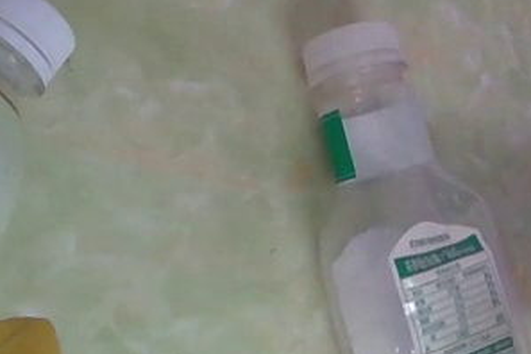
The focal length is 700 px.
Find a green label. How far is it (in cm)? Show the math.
Location: (337, 142)
Edges: (327, 113), (347, 179)
Size in pixels = √((347 − 327)² + (179 − 113)²) = 69 px
Physical size ≈ 2.8 cm
Depth = focal length × physical size ÷ size in pixels = 700 × 2.8 ÷ 69 = 28.4 cm
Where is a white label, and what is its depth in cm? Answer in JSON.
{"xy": [447, 279], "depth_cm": 24.9}
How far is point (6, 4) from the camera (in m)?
0.189
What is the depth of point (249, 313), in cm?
26.3
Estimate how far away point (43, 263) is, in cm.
22.2
